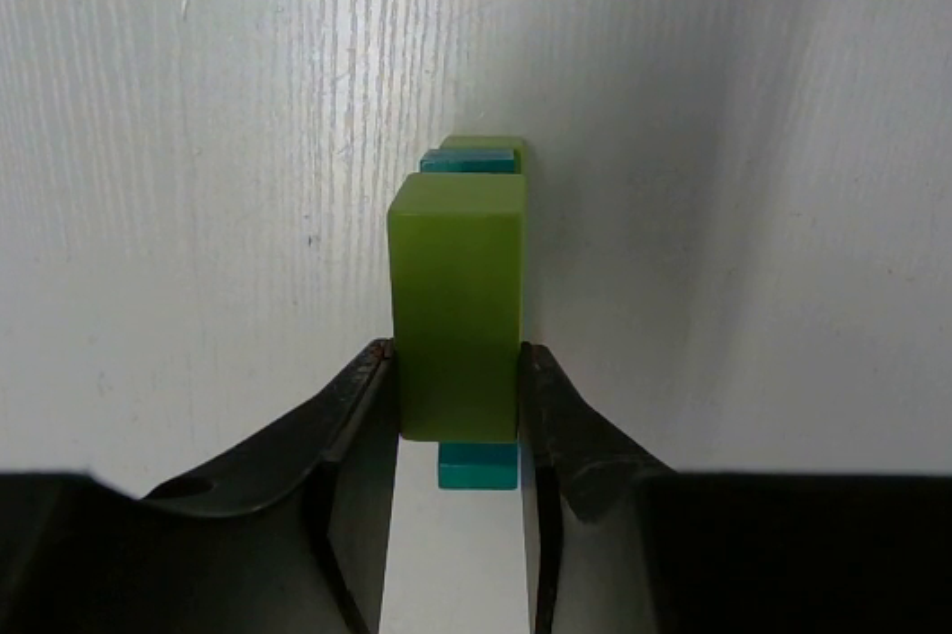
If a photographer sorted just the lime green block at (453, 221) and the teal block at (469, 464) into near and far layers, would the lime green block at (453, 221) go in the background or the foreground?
the foreground
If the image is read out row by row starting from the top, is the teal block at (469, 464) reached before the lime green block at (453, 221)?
no
